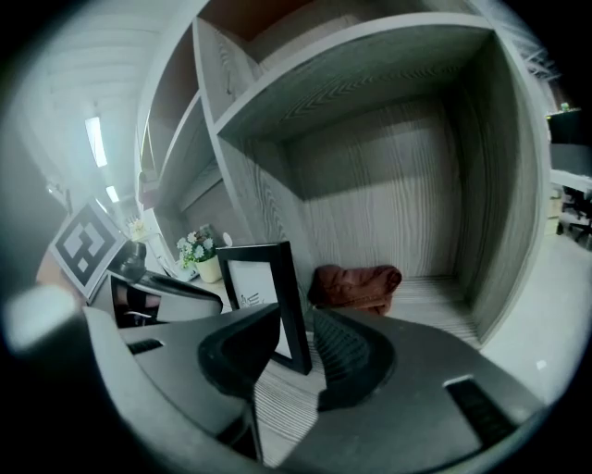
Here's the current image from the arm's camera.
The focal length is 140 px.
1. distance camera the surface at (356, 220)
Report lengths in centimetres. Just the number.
21
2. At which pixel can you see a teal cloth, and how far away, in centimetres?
Teal cloth not found.
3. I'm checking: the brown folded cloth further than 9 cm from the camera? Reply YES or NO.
YES.
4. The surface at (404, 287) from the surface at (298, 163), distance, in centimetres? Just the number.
27
